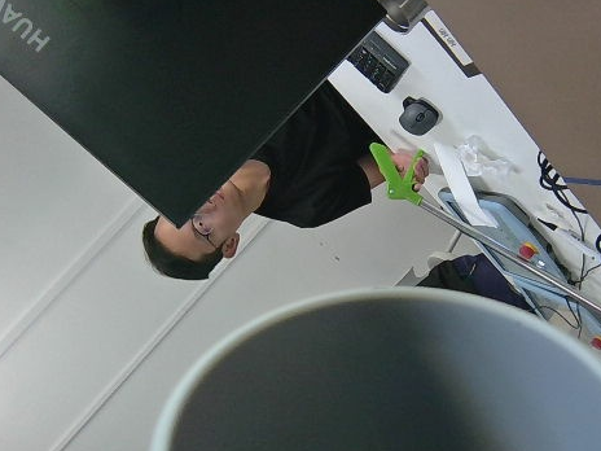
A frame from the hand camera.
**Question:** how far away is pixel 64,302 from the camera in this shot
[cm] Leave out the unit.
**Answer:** 235.2

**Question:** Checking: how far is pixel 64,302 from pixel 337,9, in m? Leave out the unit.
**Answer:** 2.028

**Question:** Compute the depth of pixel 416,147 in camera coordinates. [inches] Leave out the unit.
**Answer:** 49.3

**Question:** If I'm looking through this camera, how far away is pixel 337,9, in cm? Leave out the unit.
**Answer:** 63.5

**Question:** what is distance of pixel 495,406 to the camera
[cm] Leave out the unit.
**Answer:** 13.0

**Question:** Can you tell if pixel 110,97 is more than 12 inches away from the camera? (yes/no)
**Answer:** Yes

